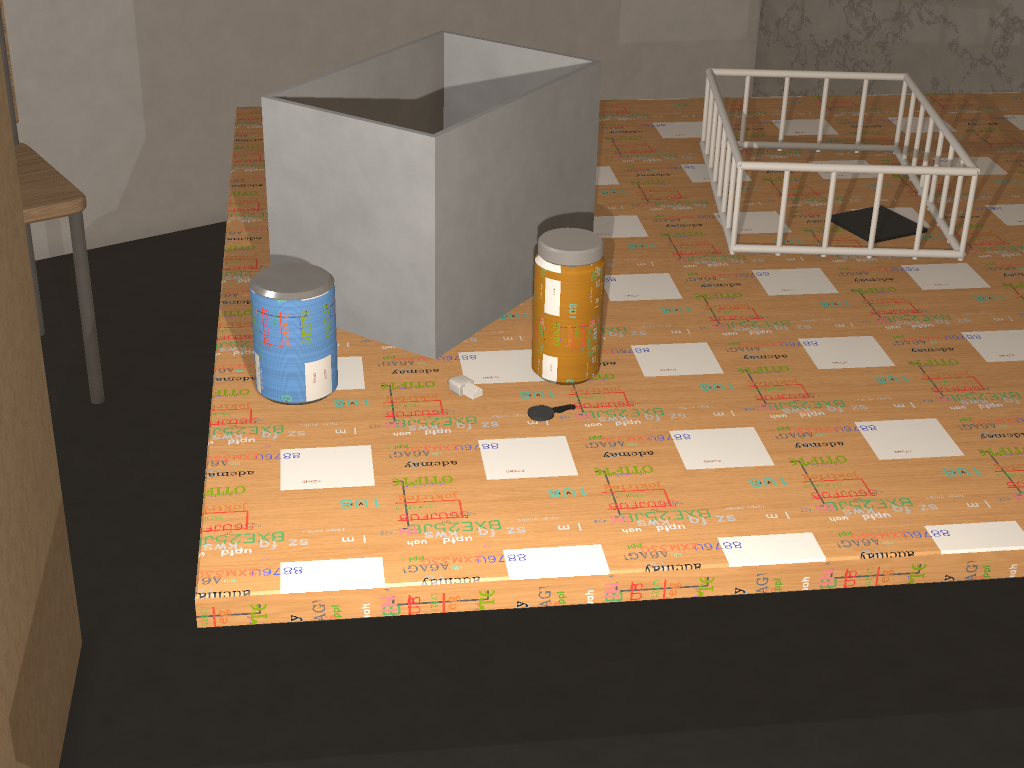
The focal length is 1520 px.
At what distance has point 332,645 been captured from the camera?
99.15 inches

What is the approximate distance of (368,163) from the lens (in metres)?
1.396

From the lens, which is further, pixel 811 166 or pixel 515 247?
pixel 811 166

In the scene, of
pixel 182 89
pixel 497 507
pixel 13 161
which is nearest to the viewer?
pixel 497 507

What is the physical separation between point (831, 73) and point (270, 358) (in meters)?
0.950

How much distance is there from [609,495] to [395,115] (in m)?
0.573

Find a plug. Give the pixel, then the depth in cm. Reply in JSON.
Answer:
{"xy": [464, 387], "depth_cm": 137.7}

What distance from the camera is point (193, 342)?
3.495 meters

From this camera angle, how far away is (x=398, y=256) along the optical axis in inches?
55.90

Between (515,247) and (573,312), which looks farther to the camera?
(515,247)

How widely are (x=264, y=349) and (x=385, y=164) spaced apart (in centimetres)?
20.4

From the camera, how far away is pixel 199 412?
3.205 m

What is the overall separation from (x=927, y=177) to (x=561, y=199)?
0.405 metres

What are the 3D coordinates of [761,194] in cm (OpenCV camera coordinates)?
(30.5, -23.1, 185.6)

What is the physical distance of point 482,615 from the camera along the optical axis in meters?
2.600

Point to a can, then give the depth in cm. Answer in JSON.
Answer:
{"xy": [294, 333], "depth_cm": 132.2}

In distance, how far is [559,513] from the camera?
1.212 m

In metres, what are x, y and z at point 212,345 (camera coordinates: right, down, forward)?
(-0.686, -0.088, 3.484)

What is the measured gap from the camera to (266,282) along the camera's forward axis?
1.327m
